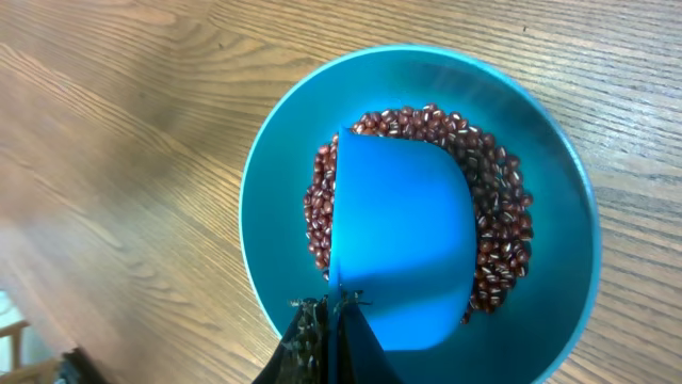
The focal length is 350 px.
Query: Which is nearer in depth, the bowl or the small blue scoop?
Result: The small blue scoop
Query: Can you estimate how long the small blue scoop is? Round it.
Result: 0.07 m
Query: Find the real distance, not the image one, between the bowl @ 513,346 and the small blue scoop @ 403,234. Round it.
Result: 0.10 m
